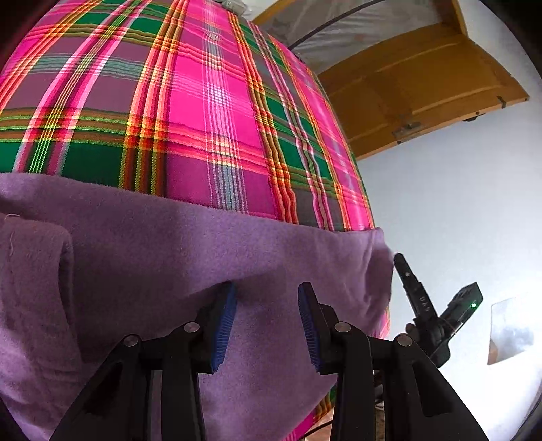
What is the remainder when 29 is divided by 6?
Five.
Which is closer to where the photo was taken from, the plaid bedspread at (189, 102) or the purple fleece garment at (162, 257)? Answer in JSON.
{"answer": "purple fleece garment"}
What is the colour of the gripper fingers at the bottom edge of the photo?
The gripper fingers are black.
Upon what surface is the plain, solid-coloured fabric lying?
A multicoloured plaid fabric.
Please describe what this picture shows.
The picture shows a plain purple fabric spread over a brightly coloured plaid fabric, with gripper fingers in the foreground and another robotic device near the fabric's edge at the right.
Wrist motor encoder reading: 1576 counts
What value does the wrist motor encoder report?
1576 counts.
